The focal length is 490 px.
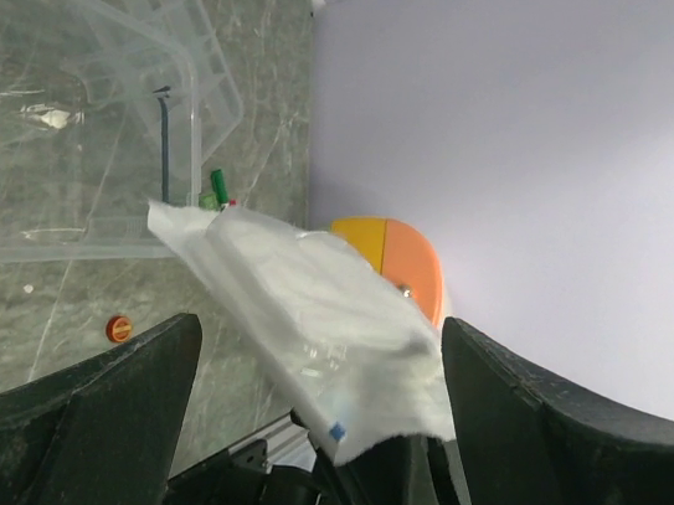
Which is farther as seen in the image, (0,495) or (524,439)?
(524,439)

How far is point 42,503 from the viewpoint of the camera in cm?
6.8

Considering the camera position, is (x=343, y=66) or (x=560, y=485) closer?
(x=560, y=485)

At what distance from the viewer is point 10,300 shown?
0.38 m

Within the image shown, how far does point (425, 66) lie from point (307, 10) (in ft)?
0.71

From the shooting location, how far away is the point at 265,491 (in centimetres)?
55.2

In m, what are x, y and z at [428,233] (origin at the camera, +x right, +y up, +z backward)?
(0.151, 0.030, -0.803)

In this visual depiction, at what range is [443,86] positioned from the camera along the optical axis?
0.80 m

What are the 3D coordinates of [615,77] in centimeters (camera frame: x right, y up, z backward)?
(39.9, 25.1, -69.6)

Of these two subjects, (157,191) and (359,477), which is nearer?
(359,477)

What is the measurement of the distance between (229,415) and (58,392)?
1.938 feet

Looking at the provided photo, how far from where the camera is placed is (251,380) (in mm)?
684

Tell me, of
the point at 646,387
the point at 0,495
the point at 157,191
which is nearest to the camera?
the point at 0,495

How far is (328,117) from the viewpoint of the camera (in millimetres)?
886

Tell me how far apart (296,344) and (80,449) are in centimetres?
7.5

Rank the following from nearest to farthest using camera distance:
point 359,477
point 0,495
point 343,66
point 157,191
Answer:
point 0,495
point 359,477
point 157,191
point 343,66

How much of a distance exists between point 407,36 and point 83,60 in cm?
55.8

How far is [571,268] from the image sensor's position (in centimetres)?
71.3

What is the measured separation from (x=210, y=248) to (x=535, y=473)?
11.1 cm

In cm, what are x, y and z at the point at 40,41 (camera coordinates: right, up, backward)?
(-24.2, 17.2, -39.8)

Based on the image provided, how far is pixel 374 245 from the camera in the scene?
0.66m

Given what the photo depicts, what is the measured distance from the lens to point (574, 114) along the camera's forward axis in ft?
2.36

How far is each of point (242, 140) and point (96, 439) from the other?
0.61 meters
